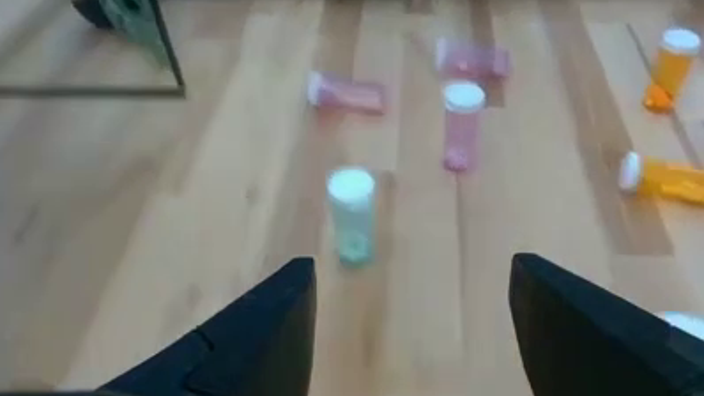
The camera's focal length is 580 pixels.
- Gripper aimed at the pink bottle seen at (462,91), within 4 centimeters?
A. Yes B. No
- B
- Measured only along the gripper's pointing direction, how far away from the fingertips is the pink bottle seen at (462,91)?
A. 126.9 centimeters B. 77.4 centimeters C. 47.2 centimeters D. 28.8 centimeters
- D
